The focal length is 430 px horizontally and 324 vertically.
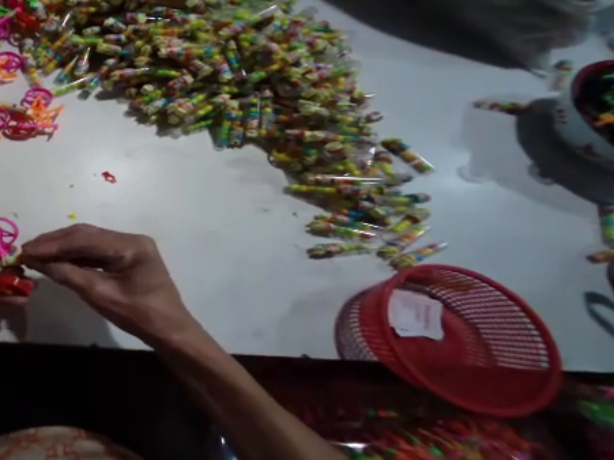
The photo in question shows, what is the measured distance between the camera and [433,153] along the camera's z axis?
2.129ft

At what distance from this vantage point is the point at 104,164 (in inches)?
15.46

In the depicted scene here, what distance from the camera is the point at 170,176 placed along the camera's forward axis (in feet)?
1.418

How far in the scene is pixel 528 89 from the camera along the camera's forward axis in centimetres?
76.3

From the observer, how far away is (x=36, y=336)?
0.314 metres

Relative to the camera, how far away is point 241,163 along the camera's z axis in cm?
48.8

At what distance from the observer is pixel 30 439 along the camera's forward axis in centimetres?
32.0

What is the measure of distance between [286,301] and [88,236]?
234mm

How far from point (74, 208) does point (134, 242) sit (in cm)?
13.6

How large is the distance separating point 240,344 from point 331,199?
21.5cm

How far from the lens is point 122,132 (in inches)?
16.54

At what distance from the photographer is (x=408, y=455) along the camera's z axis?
0.574m

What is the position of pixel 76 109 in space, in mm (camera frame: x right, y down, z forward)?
(-194, -157, 397)

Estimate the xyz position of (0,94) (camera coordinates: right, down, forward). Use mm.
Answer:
(-258, -173, 349)

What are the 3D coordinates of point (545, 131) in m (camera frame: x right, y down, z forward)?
(0.237, -0.157, 0.721)
